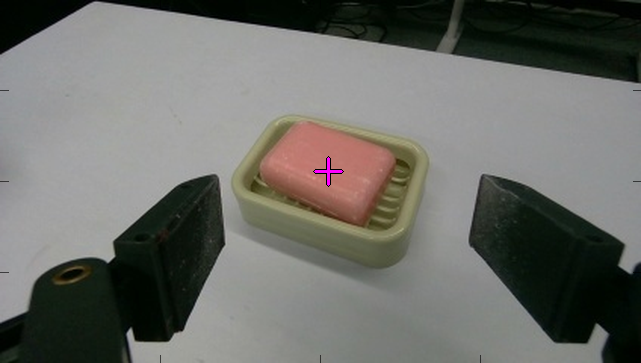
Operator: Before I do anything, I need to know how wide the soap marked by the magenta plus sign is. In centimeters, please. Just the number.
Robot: 7.6
